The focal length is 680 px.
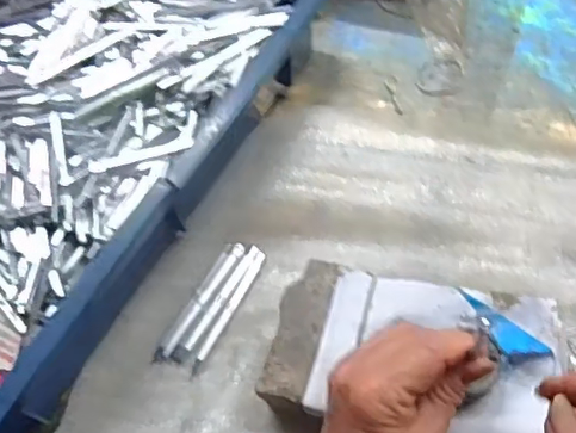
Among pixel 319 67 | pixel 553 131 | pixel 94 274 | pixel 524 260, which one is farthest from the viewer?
pixel 319 67

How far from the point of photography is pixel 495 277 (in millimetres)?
450

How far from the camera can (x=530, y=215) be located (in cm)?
46.5

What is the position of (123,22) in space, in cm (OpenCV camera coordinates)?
(-12.7, -15.0, 53.7)

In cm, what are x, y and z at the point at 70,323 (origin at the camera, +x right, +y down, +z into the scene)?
(-12.2, 6.0, 40.2)

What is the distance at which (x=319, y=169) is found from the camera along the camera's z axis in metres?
0.488

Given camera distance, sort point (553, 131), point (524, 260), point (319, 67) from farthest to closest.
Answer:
1. point (319, 67)
2. point (553, 131)
3. point (524, 260)

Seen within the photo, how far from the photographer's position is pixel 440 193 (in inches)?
18.74

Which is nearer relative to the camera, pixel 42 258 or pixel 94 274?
pixel 94 274

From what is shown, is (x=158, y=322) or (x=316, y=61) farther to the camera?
(x=316, y=61)

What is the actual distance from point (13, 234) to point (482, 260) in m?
0.320

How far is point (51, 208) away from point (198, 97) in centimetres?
12.7

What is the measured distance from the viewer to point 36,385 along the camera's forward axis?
1.301ft

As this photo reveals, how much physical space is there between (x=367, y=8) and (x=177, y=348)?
1.066 ft

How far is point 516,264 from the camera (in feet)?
1.480

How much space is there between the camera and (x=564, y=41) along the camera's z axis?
0.536 m

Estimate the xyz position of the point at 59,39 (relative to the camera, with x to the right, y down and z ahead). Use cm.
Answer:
(-17.4, -13.5, 53.6)

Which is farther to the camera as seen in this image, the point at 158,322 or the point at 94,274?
the point at 158,322

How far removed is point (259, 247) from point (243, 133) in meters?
0.092

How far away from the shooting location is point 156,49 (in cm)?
52.2

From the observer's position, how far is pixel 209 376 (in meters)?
0.445

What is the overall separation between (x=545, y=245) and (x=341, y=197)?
14.4 cm

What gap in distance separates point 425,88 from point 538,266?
0.557 feet
